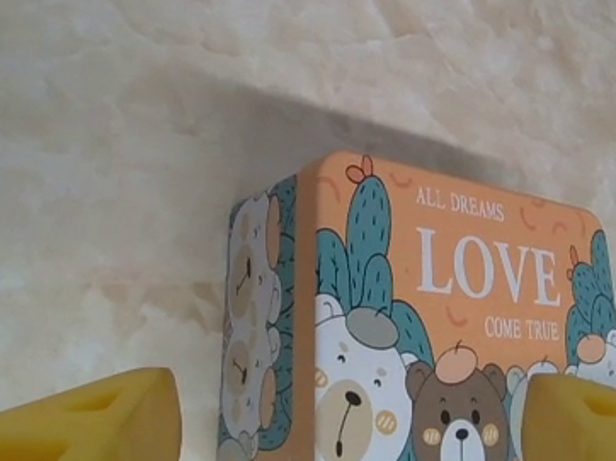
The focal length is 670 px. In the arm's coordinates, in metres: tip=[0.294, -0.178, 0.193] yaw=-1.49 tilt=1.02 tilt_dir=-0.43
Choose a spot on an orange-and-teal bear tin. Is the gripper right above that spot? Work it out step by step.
Orange-and-teal bear tin: at (400, 296)
Going straight down, the gripper lands at: (20, 417)
Offset right in the picture ≈ 0.105 m
Offset up in the picture ≈ 0.043 m
Picture right, in the arm's axes = (cos(yaw), sin(yaw)) = (cos(-1.49), sin(-1.49)) = (0.081, -0.997)
Picture up, in the arm's axes = (-sin(yaw), cos(yaw)) = (0.997, 0.081)
Move = offset right × picture right + offset up × picture up = 0.105 × (0.081, -0.997) + 0.043 × (0.997, 0.081) = (0.051, -0.101) m
Goal = tip + move = (0.294, -0.178) + (0.051, -0.101) = (0.345, -0.279) m
Length of the move = √(0.051² + (-0.101)²) = 0.113 m
Lined up (within 0.02 m)? 0.113 ≥ 0.02, so no
